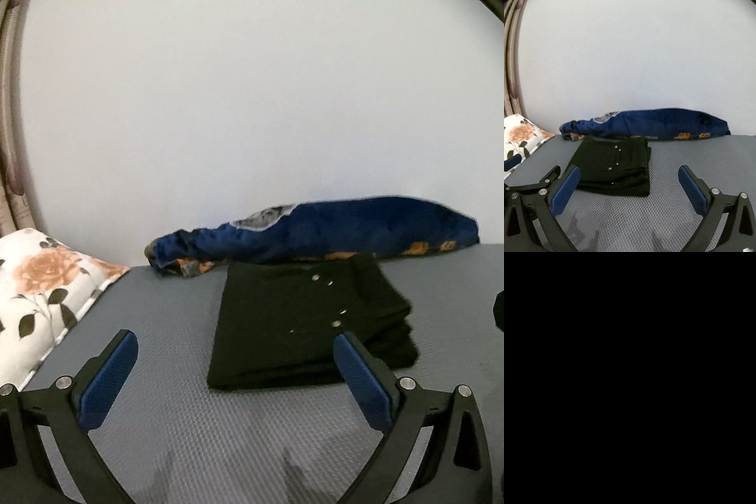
(1) Tell me the distance between the camera and the rolled dark blue blanket at (330, 228). Give it in centimeters.
Solution: 44.8
(2) I'd like the distance from the camera to point (265, 291). Give it in centimeters.
Solution: 35.6
(3) What's the depth to the black pants at (291, 322) in centimeters?
Solution: 29.8
(4) Tell me: point (290, 460) or point (304, 189), which is nearer the camera?
Solution: point (290, 460)
(5) how far away is the black pants at (291, 322) from the rolled dark blue blanket at (330, 228)
Give it in centimeters.
Solution: 22.5
